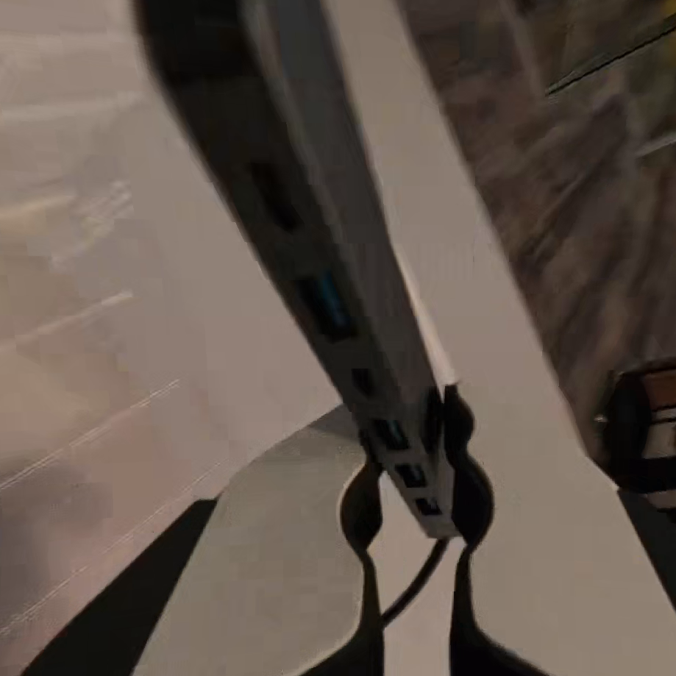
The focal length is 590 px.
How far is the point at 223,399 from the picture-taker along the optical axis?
9.53 inches

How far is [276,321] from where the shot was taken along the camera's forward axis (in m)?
0.271

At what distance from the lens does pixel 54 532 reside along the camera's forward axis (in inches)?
7.41

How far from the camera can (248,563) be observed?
0.269 feet

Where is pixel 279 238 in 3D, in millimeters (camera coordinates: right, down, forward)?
(-6, -10, 70)

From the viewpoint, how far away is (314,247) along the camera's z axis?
7.0 centimetres

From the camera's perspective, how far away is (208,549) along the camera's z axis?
0.280 ft

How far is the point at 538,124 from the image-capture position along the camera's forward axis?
7.978 ft

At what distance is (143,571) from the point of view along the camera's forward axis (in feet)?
0.271
